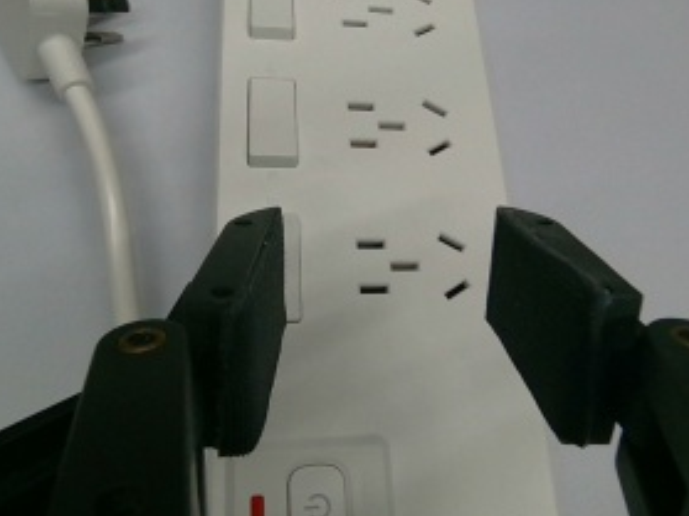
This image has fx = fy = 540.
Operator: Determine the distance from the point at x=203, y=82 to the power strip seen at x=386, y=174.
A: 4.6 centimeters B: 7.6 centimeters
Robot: B
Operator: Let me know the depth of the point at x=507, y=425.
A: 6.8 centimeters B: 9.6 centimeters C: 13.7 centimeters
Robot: C
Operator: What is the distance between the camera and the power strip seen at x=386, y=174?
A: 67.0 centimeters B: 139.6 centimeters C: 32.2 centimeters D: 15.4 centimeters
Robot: D
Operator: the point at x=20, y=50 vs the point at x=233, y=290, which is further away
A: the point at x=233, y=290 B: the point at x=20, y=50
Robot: B
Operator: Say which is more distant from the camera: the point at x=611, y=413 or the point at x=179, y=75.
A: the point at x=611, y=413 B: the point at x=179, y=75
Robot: B
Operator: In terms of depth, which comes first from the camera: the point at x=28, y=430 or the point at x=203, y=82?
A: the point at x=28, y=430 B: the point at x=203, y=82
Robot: A
